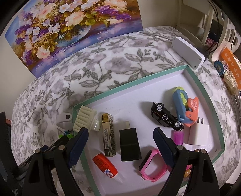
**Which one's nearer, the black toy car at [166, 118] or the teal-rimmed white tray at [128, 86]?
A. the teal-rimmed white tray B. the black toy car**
B

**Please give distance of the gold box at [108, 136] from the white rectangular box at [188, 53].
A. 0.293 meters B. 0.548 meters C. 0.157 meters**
A

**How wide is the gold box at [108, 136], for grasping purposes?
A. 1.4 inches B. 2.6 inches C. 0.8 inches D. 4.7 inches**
C

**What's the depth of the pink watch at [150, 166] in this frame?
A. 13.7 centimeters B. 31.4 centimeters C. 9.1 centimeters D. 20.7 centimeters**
A

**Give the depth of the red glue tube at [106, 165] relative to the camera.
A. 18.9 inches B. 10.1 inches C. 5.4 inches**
C

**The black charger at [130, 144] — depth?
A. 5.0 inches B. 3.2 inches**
A

